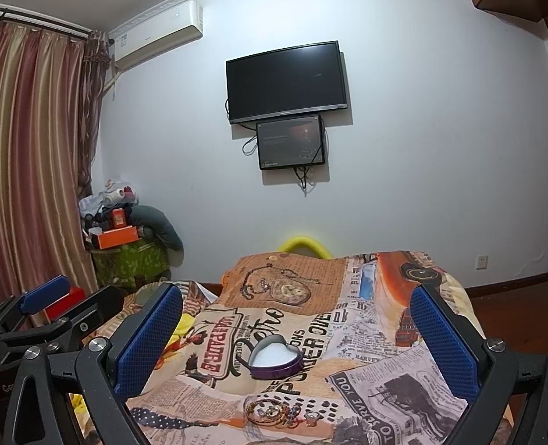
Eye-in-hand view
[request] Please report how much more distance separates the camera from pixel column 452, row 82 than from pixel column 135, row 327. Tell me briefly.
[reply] Roughly 1.14 m farther from the camera.
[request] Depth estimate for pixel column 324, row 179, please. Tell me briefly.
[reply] About 1.58 m from the camera.
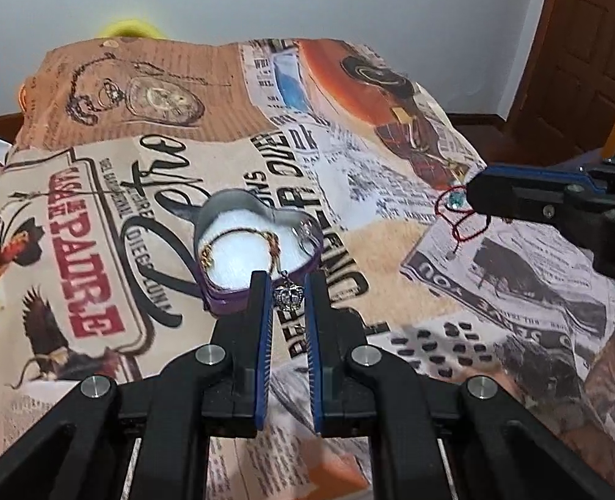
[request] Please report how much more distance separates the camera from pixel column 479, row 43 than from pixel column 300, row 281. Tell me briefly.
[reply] Roughly 1.35 m farther from the camera.
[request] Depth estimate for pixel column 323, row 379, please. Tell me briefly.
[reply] About 0.08 m from the camera.
